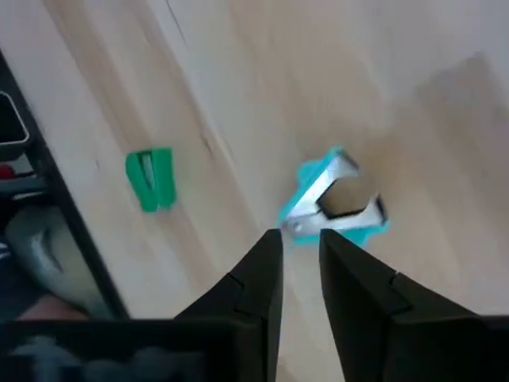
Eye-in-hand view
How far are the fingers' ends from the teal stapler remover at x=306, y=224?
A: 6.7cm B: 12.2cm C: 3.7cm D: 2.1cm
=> A: 6.7cm
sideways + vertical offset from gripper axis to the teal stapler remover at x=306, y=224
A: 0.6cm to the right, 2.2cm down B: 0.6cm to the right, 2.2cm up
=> A: 0.6cm to the right, 2.2cm down
